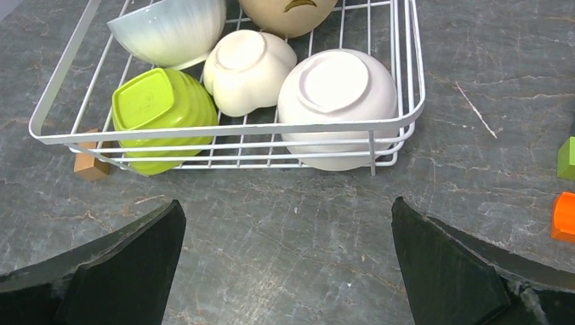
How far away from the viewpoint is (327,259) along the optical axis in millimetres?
305

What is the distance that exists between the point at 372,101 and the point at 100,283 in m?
0.24

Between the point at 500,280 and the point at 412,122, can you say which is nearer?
the point at 500,280

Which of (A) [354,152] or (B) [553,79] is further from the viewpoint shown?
(B) [553,79]

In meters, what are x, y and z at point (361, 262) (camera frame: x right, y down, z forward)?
(0.061, 0.081, 0.298)

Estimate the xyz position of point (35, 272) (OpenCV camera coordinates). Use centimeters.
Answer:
(-5.4, 2.4, 7.8)

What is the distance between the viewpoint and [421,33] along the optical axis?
0.39m

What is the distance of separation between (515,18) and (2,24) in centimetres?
75.1

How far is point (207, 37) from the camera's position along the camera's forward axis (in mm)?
360

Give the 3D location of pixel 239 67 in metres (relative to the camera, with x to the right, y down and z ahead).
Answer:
(-0.044, -0.088, 0.343)

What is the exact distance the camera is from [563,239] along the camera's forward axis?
26.8 cm

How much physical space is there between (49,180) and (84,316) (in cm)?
41.8

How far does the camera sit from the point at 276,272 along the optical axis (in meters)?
0.31

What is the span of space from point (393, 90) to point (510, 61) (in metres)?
0.15

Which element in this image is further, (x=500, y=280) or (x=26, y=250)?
(x=26, y=250)

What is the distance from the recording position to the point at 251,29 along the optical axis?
0.46 meters

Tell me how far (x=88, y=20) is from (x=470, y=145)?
1.231 feet

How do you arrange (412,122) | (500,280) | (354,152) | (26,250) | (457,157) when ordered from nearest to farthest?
1. (500,280)
2. (412,122)
3. (354,152)
4. (457,157)
5. (26,250)

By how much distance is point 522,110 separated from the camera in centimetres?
32.4

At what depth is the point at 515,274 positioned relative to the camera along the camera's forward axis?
0.245 feet

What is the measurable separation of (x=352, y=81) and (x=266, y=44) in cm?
10.7

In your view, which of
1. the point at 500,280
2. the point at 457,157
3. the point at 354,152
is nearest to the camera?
the point at 500,280

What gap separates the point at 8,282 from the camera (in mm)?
70
